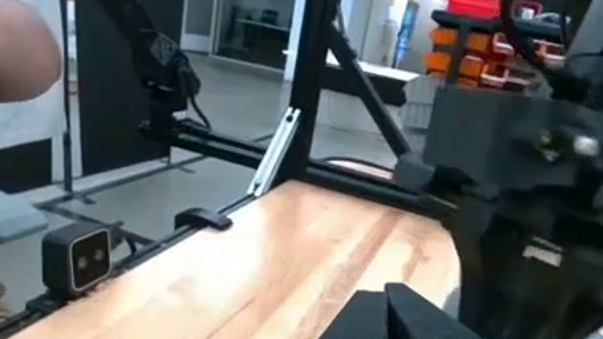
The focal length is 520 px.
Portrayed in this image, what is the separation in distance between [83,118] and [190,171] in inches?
31.66

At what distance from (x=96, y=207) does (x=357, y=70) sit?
2.226m

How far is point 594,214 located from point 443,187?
79 millimetres

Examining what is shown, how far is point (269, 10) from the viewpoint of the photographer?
15.891 ft

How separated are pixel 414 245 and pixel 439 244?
1.60 inches

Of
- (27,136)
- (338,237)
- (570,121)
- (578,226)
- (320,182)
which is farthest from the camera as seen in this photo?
(27,136)

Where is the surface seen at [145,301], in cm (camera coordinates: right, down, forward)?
(-12.7, 10.8, 42.2)

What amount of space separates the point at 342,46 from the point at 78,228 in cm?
45.5

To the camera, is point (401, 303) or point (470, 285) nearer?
point (401, 303)

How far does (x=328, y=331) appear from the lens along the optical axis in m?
0.079

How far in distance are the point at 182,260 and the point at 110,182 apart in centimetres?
269.1

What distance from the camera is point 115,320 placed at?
15.34 inches

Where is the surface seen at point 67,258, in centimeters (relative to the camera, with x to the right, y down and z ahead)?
(-17.4, 6.7, 39.2)

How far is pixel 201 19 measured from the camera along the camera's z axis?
16.482ft

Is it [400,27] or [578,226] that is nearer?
[578,226]

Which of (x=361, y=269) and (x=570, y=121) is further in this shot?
(x=361, y=269)

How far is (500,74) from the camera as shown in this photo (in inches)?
91.33

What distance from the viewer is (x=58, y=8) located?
8.004 ft

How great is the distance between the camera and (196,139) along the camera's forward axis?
86.8 centimetres

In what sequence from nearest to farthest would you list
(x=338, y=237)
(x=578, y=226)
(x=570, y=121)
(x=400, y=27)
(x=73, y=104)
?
(x=570, y=121) < (x=578, y=226) < (x=338, y=237) < (x=73, y=104) < (x=400, y=27)

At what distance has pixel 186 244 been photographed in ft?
1.751

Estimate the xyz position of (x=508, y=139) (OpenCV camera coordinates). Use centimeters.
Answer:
(7.1, -1.0, 17.3)

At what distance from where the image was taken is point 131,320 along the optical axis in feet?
1.288
